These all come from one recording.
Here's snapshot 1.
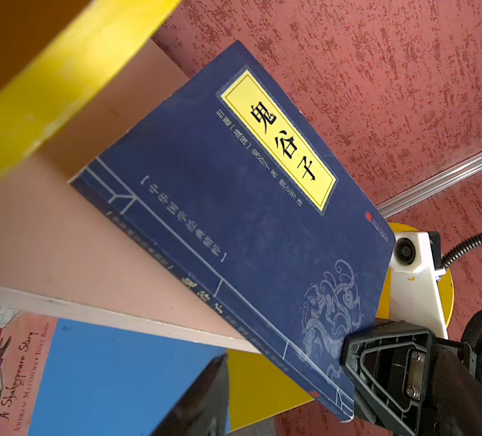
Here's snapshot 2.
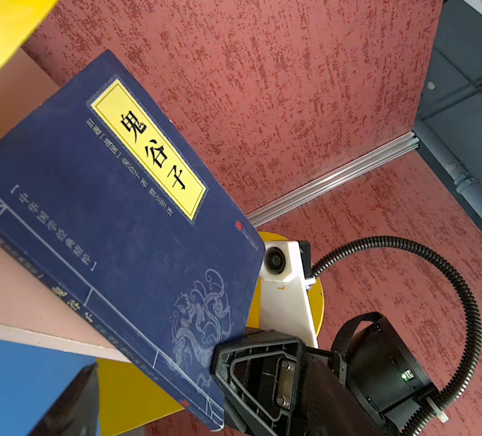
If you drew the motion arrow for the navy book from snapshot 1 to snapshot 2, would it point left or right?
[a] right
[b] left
b
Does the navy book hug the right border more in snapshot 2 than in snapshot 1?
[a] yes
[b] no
b
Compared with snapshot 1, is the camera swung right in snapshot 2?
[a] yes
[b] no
a
